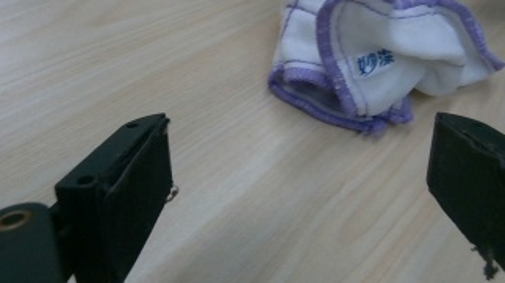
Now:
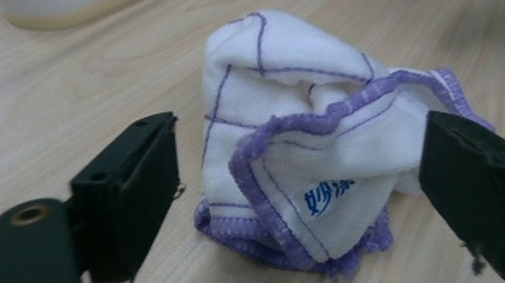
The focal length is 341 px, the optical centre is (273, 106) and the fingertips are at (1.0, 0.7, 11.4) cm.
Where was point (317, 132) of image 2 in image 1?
out of view
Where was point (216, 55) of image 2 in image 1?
out of view
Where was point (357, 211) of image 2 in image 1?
[392, 83]
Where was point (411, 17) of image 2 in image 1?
out of view
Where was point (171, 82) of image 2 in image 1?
out of view
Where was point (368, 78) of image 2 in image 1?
out of view
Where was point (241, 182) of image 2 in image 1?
[320, 32]
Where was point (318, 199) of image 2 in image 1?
[367, 64]
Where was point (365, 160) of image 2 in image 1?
[407, 40]
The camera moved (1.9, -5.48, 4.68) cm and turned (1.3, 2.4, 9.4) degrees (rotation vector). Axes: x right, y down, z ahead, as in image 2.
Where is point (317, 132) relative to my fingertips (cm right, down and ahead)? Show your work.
In image 1: out of view, so can't triangulate
Depth ≈ 10.3 cm
Right of the camera = (x - centre x) · depth / focal length = (317 - 273) · 10.3 / 341 = 1.3 cm
Down from the camera = (y - centre y) · depth / focal length = (132 - 106) · 10.3 / 341 = 0.8 cm
From the fingertips = (right, down, depth) - fingertips = (1.3, 0.8, 10.3) - (1.0, 0.7, 11.4) = (0.3, 0.1, -1.1) cm
Between the fingers? yes
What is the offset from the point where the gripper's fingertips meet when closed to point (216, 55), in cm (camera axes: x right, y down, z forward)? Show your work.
In image 1: out of view, so can't triangulate
Depth ≈ 13.8 cm
Right of the camera = (x - centre x) · depth / focal length = (216 - 273) · 13.8 / 341 = -2.3 cm
Down from the camera = (y - centre y) · depth / focal length = (55 - 106) · 13.8 / 341 = -2.1 cm
From the fingertips = (right, down, depth) - fingertips = (-2.3, -2.1, 13.8) - (1.0, 0.7, 11.4) = (-3.3, -2.8, 2.4) cm
Between the fingers? no
